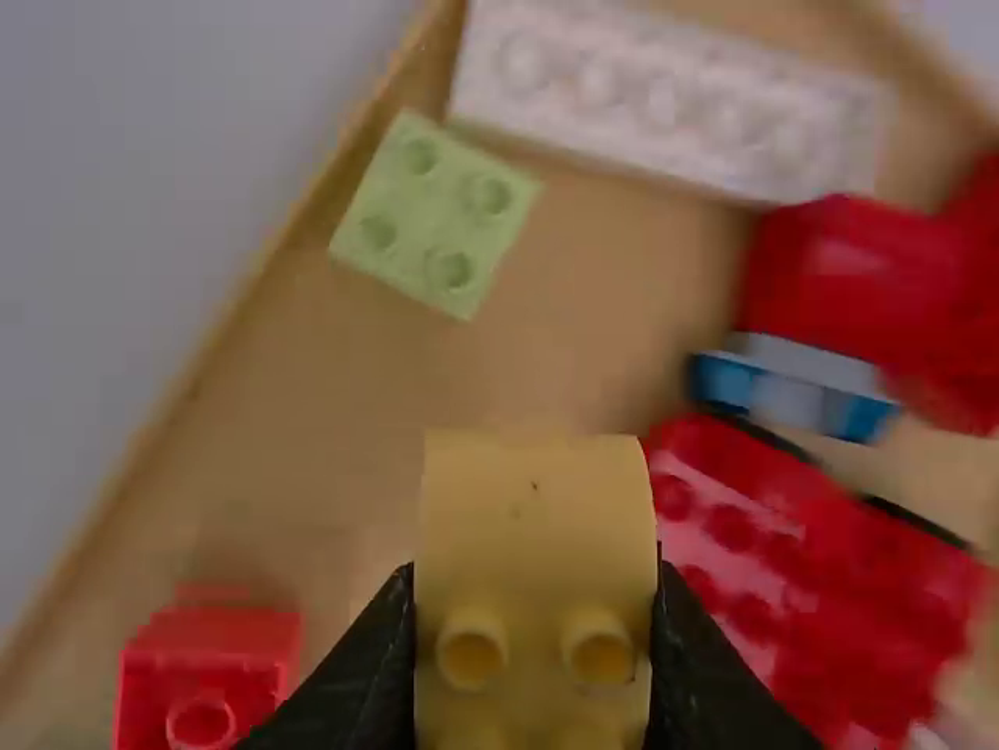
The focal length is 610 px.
Which direction, right or left, would a robot push the red plastic wheeled block at pixel (x=206, y=671) to get it to the pale green block at pixel (x=431, y=222)?
Answer: Right.
For the pale green block at pixel (x=431, y=222) to end up at the tan tray at pixel (x=272, y=475), does it shift right or left?
Answer: Left.
Would the gripper, opening to 4.8 cm, be wide enough for the pale green block at pixel (x=431, y=222)? (Y/N)
Answer: Y.
For reaching the tan tray at pixel (x=272, y=475), does the pale green block at pixel (x=431, y=222) go up or down in the picture?
Answer: Down.
